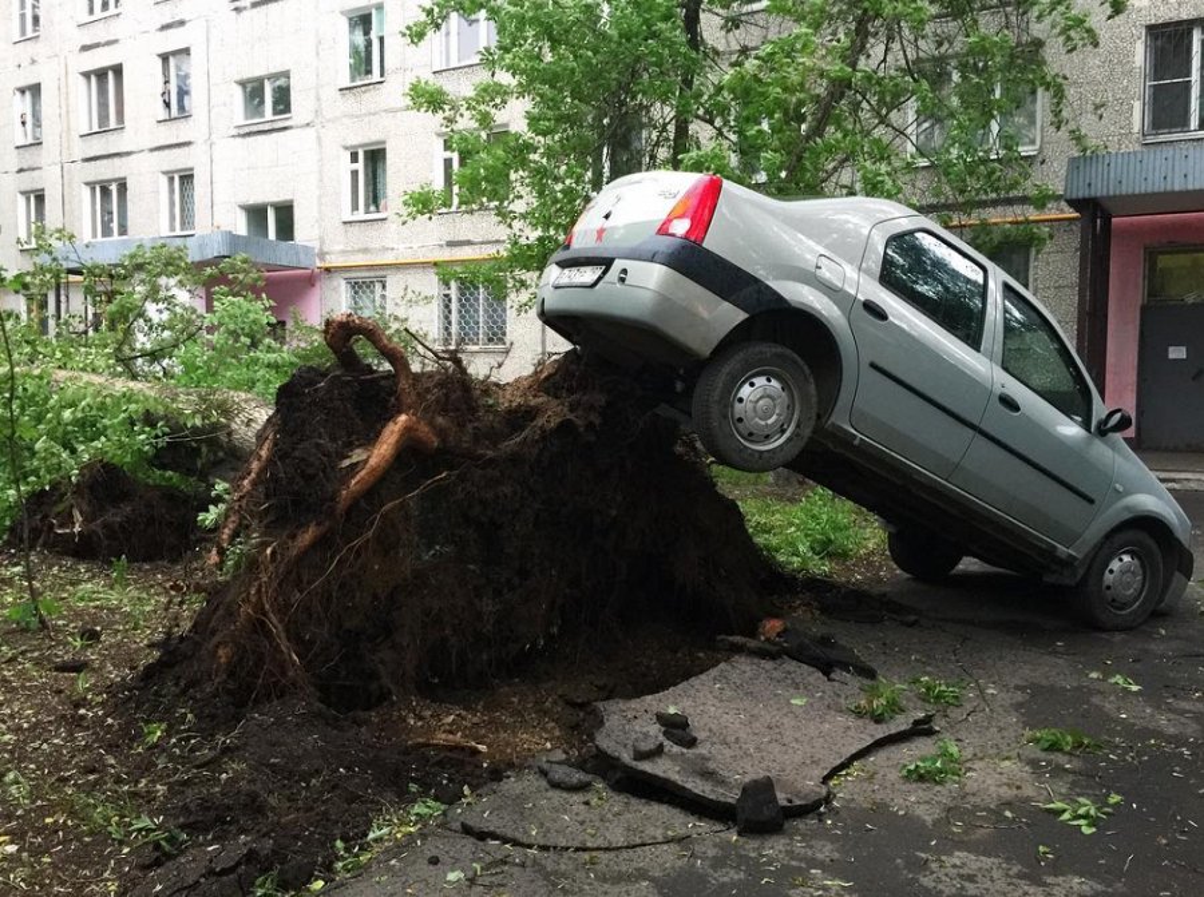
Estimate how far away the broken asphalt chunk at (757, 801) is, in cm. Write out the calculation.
Edge pixels: (760, 776), (760, 834)
Actual size ≈ 20.9 cm
Size in the image = 834 - 776 = 58 px
Focal length ≈ 1110 px
Depth = focal length · actual size / size in the image = 1110 · 20.9 / 58 = 400.0 cm
